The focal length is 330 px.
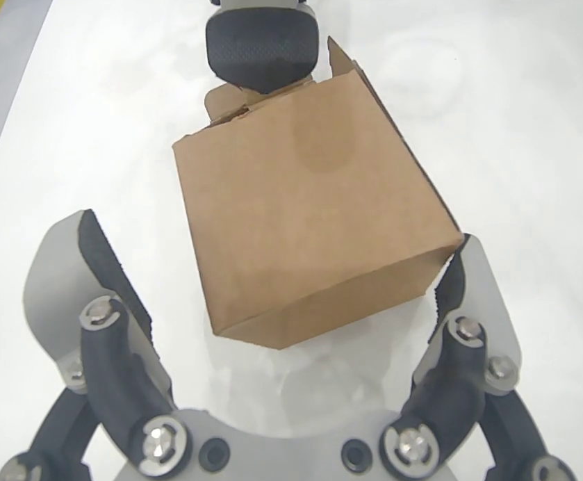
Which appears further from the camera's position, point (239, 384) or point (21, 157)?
point (21, 157)

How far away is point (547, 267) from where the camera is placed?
0.16 meters

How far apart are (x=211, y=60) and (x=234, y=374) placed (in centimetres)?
16.6

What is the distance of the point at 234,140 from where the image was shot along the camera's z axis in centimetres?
12.1

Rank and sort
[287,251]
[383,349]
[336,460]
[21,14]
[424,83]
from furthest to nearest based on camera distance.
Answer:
[21,14], [424,83], [383,349], [287,251], [336,460]

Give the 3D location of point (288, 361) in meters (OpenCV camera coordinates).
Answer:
(-0.001, 0.062, 0.174)

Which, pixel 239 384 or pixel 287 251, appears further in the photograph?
pixel 239 384

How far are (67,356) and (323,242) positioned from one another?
73 millimetres

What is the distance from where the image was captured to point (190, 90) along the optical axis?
258mm

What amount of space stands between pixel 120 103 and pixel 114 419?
0.906 ft

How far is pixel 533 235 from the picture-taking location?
0.558 ft

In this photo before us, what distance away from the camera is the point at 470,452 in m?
0.14

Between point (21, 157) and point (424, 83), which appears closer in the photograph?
point (424, 83)

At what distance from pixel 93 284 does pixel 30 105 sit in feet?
1.06

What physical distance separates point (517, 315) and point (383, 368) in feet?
0.23

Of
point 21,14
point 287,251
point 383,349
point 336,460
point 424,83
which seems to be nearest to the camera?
point 336,460

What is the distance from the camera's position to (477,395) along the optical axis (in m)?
0.07

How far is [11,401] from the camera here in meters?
0.20

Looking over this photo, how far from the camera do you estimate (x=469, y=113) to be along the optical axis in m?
0.20

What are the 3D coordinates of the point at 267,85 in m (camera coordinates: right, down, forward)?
(-0.013, -0.085, 0.177)

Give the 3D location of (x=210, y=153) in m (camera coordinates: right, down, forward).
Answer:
(-0.030, -0.033, 0.122)

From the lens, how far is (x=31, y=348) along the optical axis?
0.21 metres

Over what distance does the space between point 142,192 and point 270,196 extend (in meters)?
0.16
